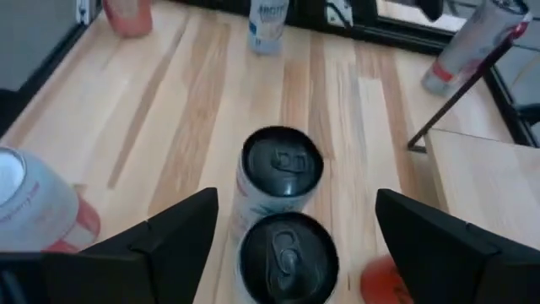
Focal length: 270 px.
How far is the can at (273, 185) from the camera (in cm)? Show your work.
Actual size ≈ 5.1 cm
Edges: (236, 181), (314, 190)
Size in the image = sqrt((314 - 236)^2 + (190 - 181)^2) = 79 px
Depth = focal length * actual size / size in the image = 270 * 5.1 / 79 = 17.4 cm
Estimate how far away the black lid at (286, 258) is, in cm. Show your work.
Actual size ≈ 5.2 cm
Edges: (240, 258), (337, 258)
Size in the image = 337 - 240 = 97 px
Depth = focal length * actual size / size in the image = 270 * 5.2 / 97 = 14.5 cm
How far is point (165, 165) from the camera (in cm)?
33.2
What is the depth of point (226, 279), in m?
0.277
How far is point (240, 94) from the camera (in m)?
0.412
